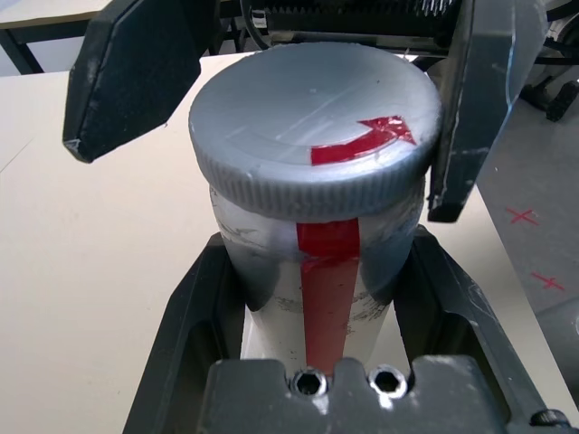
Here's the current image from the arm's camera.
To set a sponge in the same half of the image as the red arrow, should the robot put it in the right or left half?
Right.

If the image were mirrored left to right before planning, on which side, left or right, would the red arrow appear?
Left.

